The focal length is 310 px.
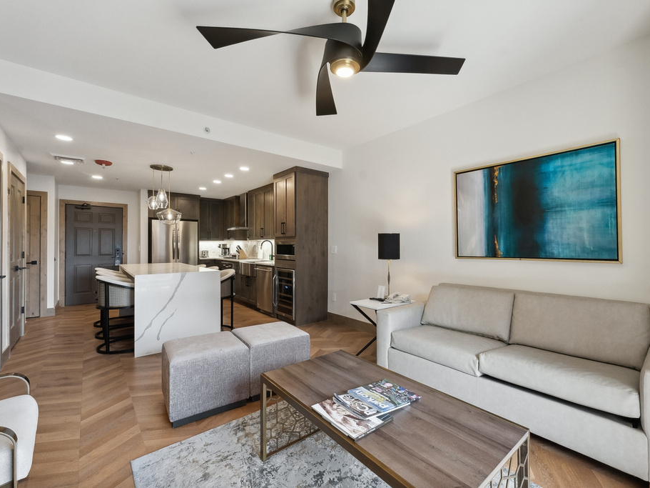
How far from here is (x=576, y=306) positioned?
7.01ft

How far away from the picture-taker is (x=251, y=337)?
245 cm

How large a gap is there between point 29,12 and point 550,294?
4.06 metres

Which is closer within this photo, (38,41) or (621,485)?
(621,485)

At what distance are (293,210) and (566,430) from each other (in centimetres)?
385

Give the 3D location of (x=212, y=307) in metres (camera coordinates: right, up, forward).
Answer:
(-1.40, -0.80, 3.93)

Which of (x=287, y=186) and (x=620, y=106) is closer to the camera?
(x=620, y=106)

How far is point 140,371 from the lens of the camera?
3022mm

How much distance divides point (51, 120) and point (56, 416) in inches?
101

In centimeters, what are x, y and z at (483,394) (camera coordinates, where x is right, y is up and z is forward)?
(110, -104, 208)

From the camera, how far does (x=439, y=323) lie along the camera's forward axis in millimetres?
2849

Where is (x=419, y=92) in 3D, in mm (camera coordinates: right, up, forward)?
(886, 1415, 2834)

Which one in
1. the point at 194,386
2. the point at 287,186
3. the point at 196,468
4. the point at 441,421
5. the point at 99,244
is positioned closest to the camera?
the point at 441,421

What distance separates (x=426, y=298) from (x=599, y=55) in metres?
2.57

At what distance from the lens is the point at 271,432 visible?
1.96 m

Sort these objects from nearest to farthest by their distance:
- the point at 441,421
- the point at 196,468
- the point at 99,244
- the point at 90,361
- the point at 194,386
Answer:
the point at 441,421 < the point at 196,468 < the point at 194,386 < the point at 90,361 < the point at 99,244

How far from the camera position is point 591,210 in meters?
2.27

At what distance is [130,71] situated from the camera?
256 cm

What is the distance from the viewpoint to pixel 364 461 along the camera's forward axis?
1.10 meters

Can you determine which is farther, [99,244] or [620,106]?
[99,244]

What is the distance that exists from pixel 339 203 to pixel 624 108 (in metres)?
3.29

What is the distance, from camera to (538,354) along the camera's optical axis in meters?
2.02

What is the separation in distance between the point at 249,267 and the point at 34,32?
433cm
